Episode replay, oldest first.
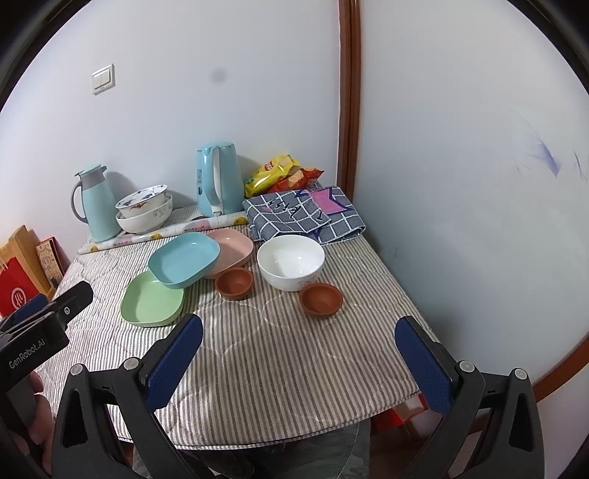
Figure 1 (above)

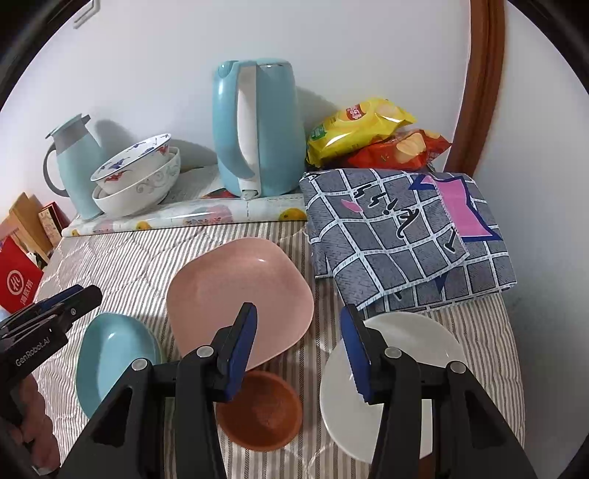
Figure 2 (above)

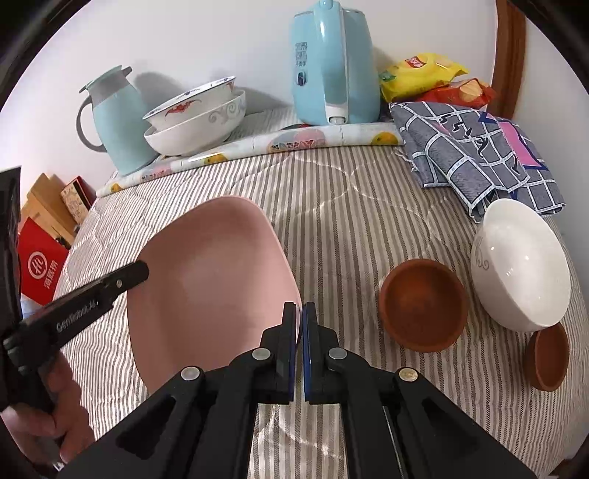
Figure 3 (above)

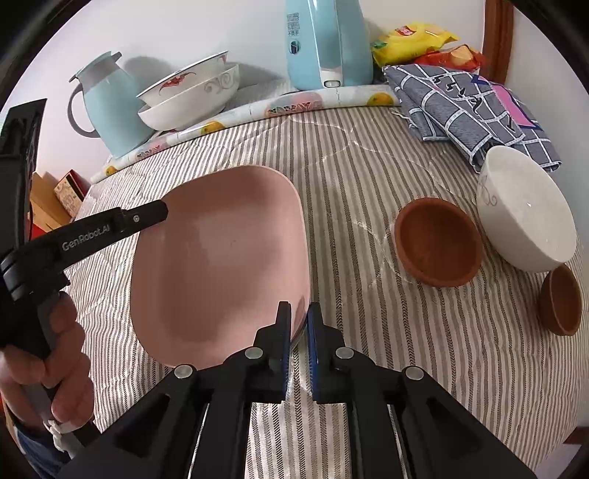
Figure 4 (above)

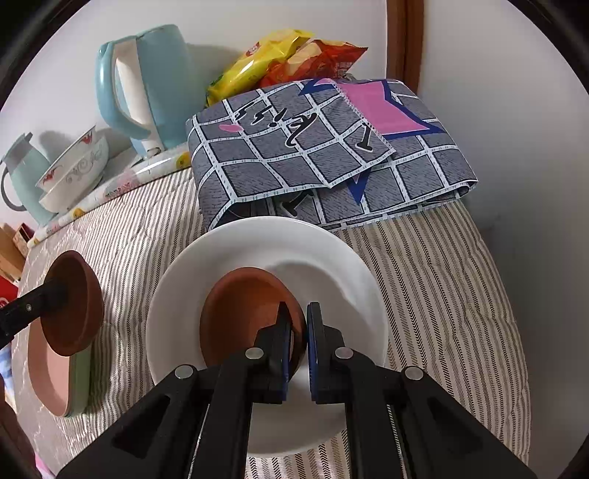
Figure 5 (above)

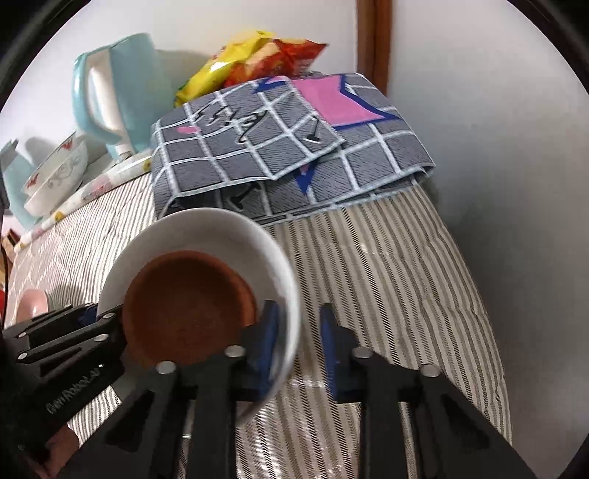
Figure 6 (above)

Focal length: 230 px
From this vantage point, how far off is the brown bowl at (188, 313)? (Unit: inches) 4.3
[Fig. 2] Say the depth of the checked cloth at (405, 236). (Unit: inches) 9.4
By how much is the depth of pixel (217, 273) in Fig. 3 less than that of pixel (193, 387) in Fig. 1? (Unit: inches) 3.7
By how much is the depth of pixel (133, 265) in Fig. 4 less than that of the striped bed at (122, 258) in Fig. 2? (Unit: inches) 5.4
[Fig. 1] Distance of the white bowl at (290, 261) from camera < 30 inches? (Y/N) Y
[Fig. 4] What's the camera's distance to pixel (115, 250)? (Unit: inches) 8.9
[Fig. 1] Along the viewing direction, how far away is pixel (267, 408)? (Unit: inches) 9.7
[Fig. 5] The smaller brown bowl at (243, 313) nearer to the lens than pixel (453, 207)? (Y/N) Y
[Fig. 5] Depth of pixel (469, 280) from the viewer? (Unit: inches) 5.9
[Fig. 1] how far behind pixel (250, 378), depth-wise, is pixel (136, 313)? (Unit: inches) 2.7
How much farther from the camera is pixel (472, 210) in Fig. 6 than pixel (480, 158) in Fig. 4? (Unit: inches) 2.8
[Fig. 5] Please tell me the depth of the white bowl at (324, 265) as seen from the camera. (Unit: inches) 4.7
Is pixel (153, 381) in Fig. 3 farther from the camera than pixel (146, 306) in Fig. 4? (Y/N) N
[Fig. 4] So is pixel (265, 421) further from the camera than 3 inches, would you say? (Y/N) Y
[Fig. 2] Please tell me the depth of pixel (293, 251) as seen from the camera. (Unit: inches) 11.0
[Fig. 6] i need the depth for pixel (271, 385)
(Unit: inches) 3.0
